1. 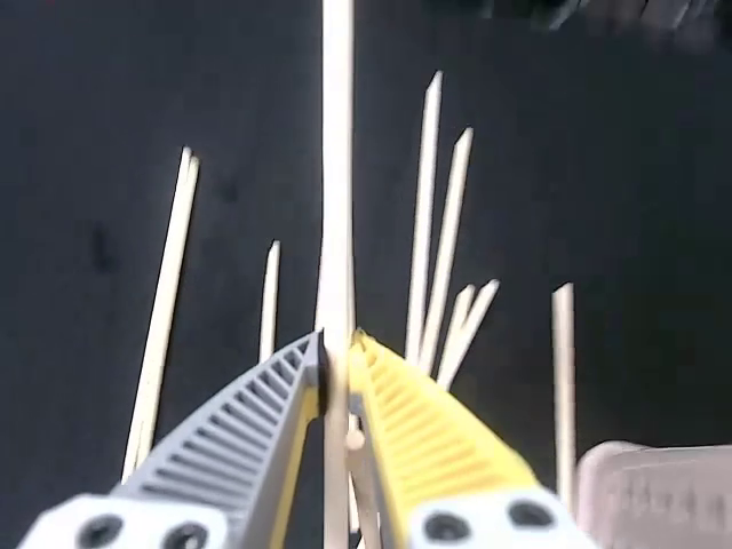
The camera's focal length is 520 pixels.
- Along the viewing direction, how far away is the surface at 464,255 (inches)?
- 12 in, roughly.
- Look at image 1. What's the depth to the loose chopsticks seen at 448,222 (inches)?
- Depth: 13 in.
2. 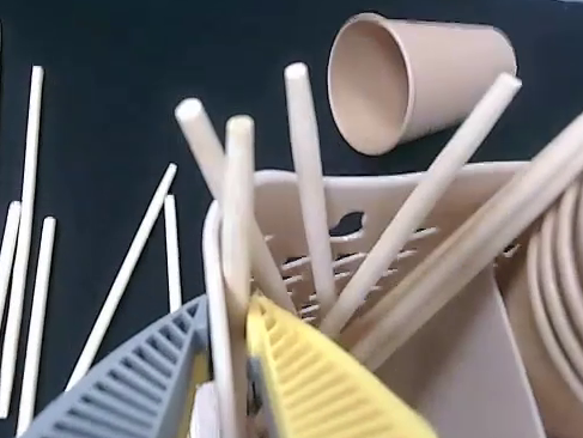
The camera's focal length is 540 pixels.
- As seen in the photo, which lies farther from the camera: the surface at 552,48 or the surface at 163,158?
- The surface at 552,48, it's more distant.
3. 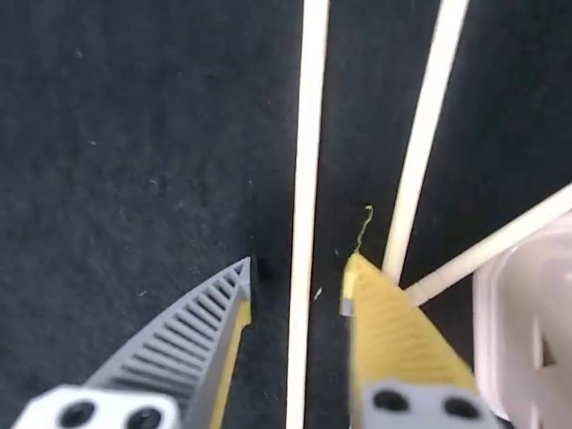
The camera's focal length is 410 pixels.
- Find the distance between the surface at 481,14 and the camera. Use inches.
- 4 in or so.
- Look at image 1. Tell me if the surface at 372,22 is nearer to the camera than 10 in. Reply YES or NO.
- NO
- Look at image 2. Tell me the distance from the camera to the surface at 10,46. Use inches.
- About 12 in.
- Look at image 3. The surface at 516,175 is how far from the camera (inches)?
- Somewhere near 5 in.
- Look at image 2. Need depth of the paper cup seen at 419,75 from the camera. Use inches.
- Depth: 11 in.
